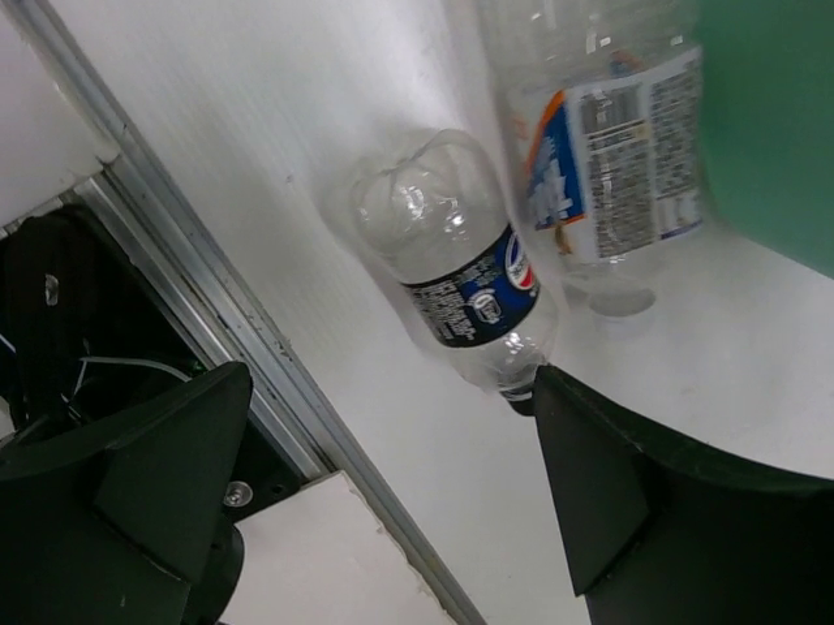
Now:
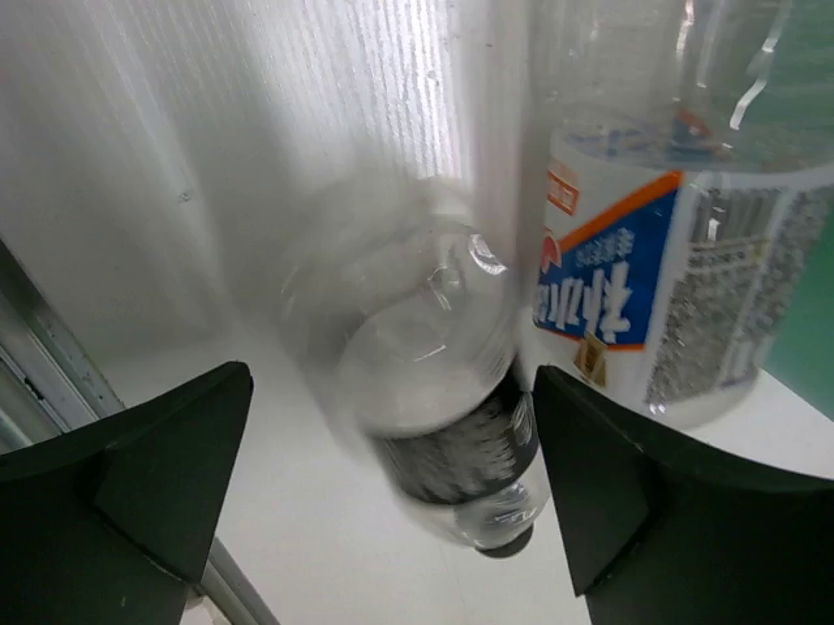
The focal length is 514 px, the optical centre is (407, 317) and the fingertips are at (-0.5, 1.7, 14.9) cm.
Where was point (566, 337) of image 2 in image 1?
[548, 228]
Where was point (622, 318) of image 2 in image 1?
[566, 198]
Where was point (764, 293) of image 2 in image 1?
[663, 160]
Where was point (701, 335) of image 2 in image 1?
[622, 198]
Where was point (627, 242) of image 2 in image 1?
[551, 145]
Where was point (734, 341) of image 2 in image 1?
[655, 200]
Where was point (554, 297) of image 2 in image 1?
[536, 203]
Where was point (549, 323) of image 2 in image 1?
[539, 223]
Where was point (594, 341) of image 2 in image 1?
[558, 222]
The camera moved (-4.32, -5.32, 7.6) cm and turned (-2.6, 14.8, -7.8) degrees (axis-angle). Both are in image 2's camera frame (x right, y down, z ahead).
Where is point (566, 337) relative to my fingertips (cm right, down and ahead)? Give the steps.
Match in image 1: (548, 228)
Lens distortion: small
Corrected for the turn = (548, 228) rotated by (2.6, -14.8, 7.8) degrees = (425, 218)
Parallax in x = 425 - 566 = -141 px
Pixels from centre = 425 - 407 = 18 px
Depth = (focal length × move right - pixels from centre × move ahead) / parallax = (514 × (-4.32) - 18 × 7.6) / (-141) = (-2220.48 - 136.8) / (-141) = -2357.28 / (-141) = 16.7 cm
Right of the camera = (x - centre x) × depth / focal length = (566 - 407) × 16.7 / 514 = 5.2 cm
Down from the camera = (y - centre y) × depth / focal length = (337 - 317) × 16.7 / 514 = 0.6 cm
Offset = (right, down, depth) - fingertips = (5.2, 0.6, 16.7) - (-0.5, 1.7, 14.9) = (5.7, -1.1, 1.8) cm
Would closing now pinch that exact spot? no
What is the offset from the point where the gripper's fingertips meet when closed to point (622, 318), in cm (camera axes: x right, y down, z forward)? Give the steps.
Match in image 1: (566, 198)
Lens distortion: small
Corrected for the turn = (566, 198) rotated by (2.6, -14.8, 7.8) degrees = (445, 193)
Parallax in x = 445 - 622 = -177 px
Pixels from centre = 445 - 407 = 38 px
Depth = (focal length × move right - pixels from centre × move ahead) / parallax = (514 × (-4.32) - 38 × 7.6) / (-177) = (-2220.48 - 288.8) / (-177) = -2509.28 / (-177) = 14.2 cm
Right of the camera = (x - centre x) × depth / focal length = (622 - 407) × 14.2 / 514 = 5.9 cm
Down from the camera = (y - centre y) × depth / focal length = (318 - 317) × 14.2 / 514 = 0.0 cm
Offset = (right, down, depth) - fingertips = (5.9, 0.0, 14.2) - (-0.5, 1.7, 14.9) = (6.4, -1.7, -0.7) cm
Would closing now pinch that exact spot? no
